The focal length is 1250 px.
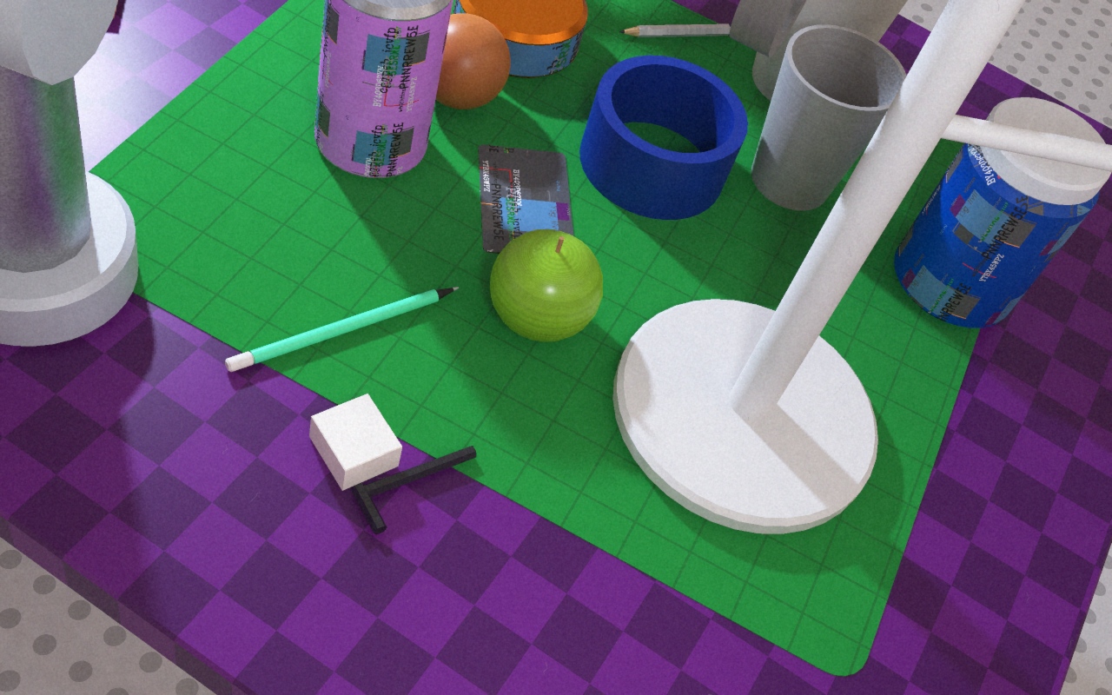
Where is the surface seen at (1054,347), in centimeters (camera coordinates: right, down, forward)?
(30.2, 0.0, 75.5)

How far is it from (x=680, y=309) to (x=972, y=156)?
0.179 meters

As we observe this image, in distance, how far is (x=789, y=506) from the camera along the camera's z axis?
0.626 m

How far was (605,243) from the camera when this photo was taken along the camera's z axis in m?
0.728

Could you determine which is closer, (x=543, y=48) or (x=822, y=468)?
(x=822, y=468)

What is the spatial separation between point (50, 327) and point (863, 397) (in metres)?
0.419

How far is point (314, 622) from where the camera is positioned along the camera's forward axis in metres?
0.552

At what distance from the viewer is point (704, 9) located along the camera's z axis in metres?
0.888

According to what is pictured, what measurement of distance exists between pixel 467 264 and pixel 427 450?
0.126 meters

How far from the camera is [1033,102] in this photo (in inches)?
27.18

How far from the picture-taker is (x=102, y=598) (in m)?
0.551

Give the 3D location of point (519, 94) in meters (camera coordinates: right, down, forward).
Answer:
(-0.023, -0.161, 0.791)

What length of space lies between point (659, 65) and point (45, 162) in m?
0.372

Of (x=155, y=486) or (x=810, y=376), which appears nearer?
(x=155, y=486)

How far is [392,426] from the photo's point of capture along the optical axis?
0.622 metres

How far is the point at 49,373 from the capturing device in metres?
0.600

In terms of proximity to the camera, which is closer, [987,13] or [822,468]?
[987,13]
